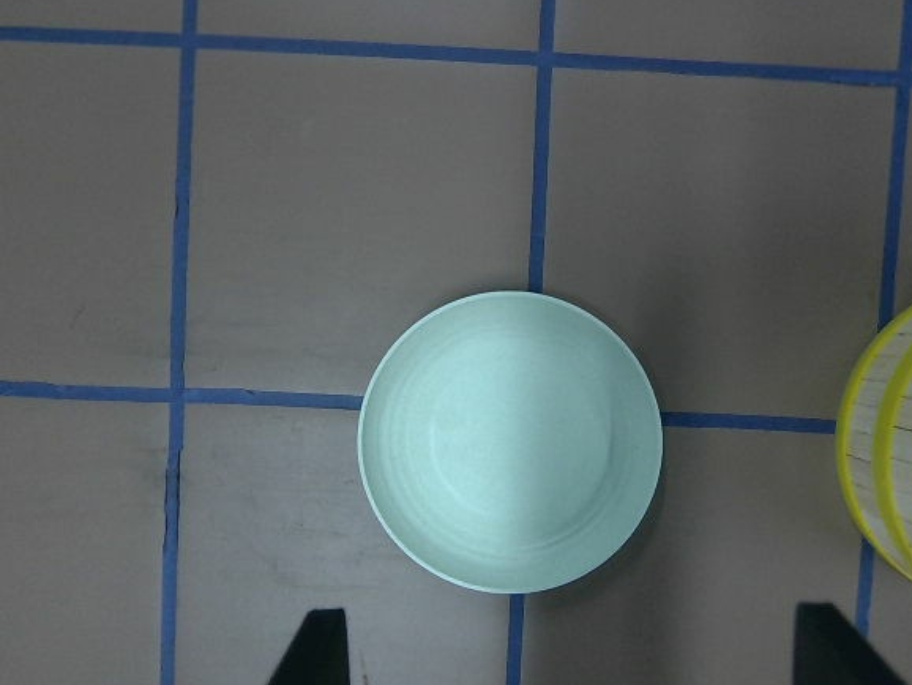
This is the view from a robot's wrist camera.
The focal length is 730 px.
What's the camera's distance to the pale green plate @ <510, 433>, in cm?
About 50.3 centimetres from the camera.
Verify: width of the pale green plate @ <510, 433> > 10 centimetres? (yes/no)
Yes
